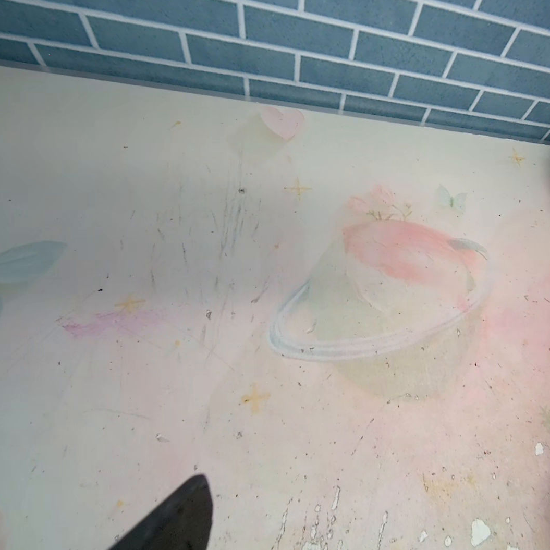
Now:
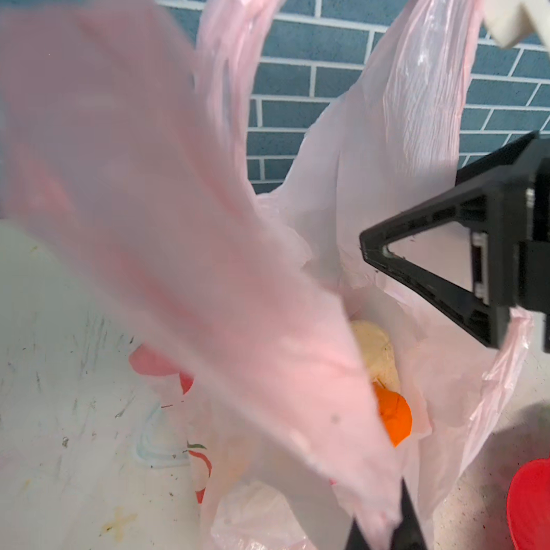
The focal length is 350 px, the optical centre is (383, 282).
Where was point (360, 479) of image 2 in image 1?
moved
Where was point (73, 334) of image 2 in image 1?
[213, 215]
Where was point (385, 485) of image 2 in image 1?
moved
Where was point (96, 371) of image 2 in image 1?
[234, 255]
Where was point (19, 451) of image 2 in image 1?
[169, 313]
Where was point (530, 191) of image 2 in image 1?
moved
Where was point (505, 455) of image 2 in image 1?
out of view
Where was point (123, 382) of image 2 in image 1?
[258, 271]
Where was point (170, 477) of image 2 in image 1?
[298, 368]
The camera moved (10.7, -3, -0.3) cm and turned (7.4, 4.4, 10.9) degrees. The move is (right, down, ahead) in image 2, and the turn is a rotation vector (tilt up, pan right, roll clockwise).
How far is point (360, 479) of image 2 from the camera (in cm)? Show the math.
Match in image 1: it moved, so can't triangulate
Depth ≈ 8.5 cm
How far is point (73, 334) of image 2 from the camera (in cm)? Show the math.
Match in image 1: (213, 215)
Lens distortion: small
Corrected for the turn = (213, 215) rotated by (-7.4, -4.4, -10.9) degrees = (175, 296)
Disparity in x = 175 - 73 = 102 px
Pixels from centre = 175 - 383 = -208 px
Depth = (focal length * move right - pixels from centre * move ahead) / disparity = (350 * 10.7 - (-208) * (-0.3)) / 102 = (3745 - 62.4) / 102 = 3682.6 / 102 = 36.1 cm
